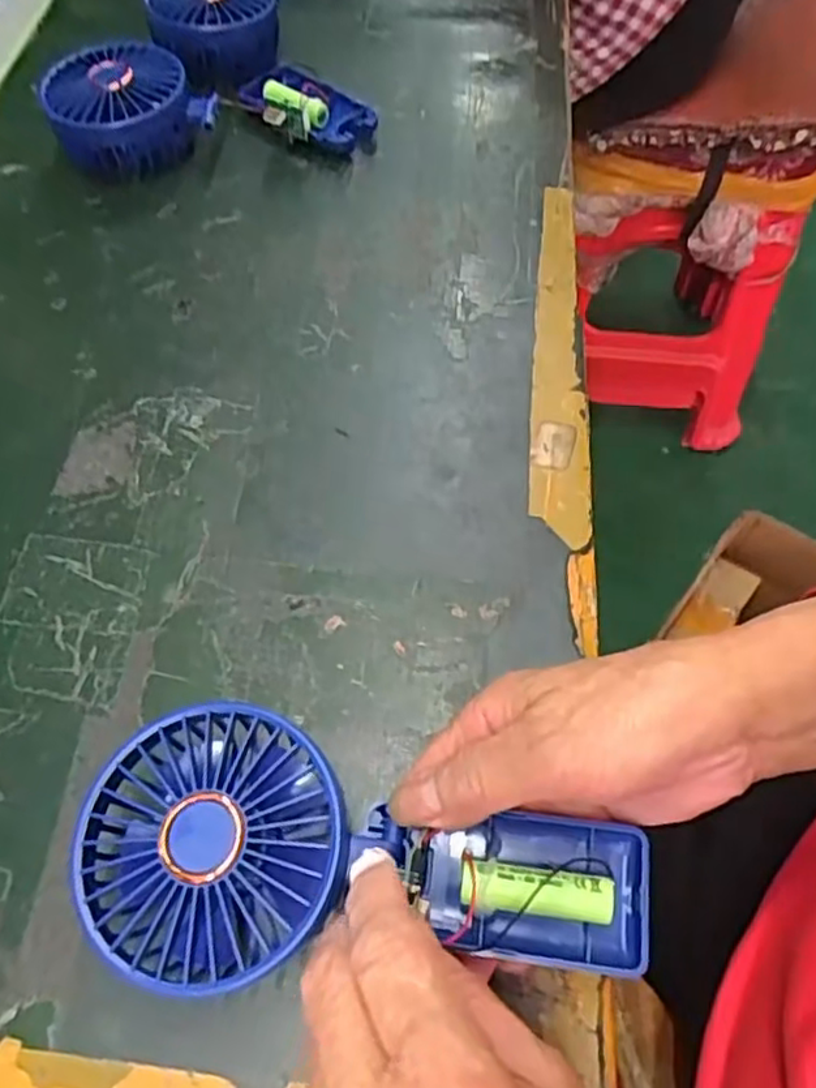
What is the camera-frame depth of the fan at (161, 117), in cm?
48.9
